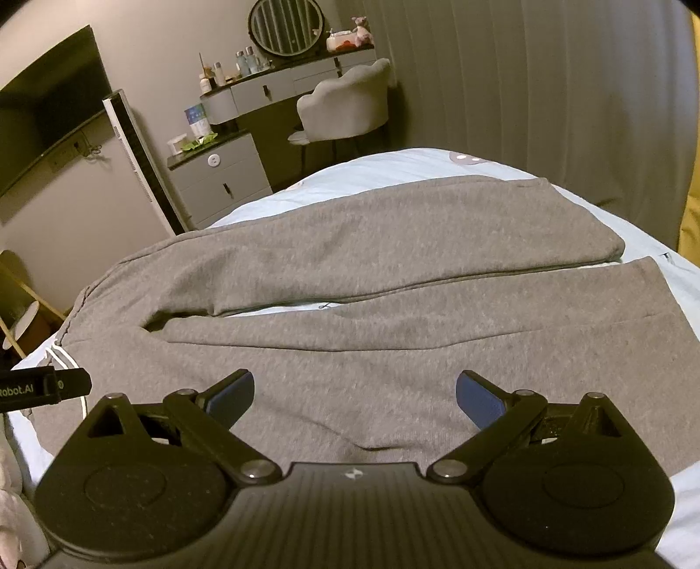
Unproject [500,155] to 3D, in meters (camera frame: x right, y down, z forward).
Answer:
(0.545, -0.539, 1.059)

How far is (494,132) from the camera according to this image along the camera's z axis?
1023mm

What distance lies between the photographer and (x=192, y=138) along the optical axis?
135.5cm

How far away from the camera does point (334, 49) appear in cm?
135.2

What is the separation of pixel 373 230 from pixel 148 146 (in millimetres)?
1517

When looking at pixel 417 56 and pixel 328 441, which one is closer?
pixel 328 441

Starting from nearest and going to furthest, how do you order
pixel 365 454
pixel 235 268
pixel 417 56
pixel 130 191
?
pixel 365 454 → pixel 235 268 → pixel 417 56 → pixel 130 191

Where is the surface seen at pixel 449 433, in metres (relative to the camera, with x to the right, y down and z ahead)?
(0.071, 0.100, 0.224)

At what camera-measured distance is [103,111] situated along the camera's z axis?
3.475 feet

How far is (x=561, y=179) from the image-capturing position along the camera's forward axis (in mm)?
875

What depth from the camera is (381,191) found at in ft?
1.53

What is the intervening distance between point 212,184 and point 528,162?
1.26m

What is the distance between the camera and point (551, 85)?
27.66 inches

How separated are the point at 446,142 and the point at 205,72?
3.927ft

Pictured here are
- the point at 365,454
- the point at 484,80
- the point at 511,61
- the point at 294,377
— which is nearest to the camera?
the point at 365,454

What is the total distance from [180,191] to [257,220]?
971 millimetres

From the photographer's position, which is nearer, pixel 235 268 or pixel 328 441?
pixel 328 441

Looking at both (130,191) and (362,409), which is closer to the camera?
(362,409)

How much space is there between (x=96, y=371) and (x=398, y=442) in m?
0.40

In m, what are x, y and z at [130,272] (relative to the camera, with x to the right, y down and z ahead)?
(-0.410, -0.050, 0.499)

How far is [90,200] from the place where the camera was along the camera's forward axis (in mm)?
1292

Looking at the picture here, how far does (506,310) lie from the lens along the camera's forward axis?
0.28 meters

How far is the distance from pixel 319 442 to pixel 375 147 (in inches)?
65.63
